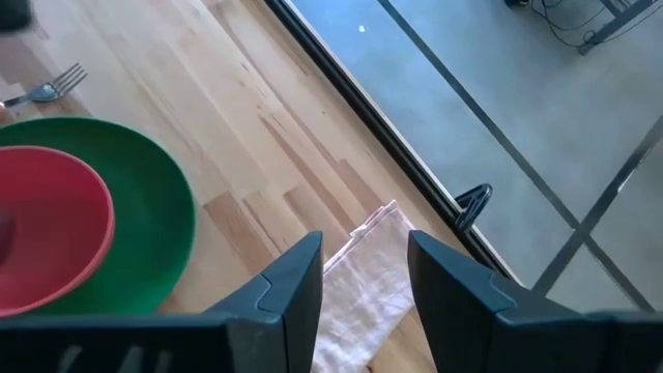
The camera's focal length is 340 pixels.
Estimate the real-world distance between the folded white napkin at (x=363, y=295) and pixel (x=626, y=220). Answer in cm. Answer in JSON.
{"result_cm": 227.9}
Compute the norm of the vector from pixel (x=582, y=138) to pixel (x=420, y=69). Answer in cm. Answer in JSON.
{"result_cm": 118.1}
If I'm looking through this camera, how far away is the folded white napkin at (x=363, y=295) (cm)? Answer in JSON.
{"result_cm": 43.6}
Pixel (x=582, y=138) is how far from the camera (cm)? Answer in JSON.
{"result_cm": 214.2}
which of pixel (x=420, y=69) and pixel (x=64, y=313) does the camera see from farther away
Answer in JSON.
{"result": "pixel (x=420, y=69)"}
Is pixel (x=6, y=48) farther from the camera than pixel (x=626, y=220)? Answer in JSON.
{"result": false}
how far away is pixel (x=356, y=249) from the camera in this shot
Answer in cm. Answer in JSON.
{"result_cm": 45.4}
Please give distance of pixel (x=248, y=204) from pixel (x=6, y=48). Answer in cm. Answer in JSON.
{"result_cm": 35.6}
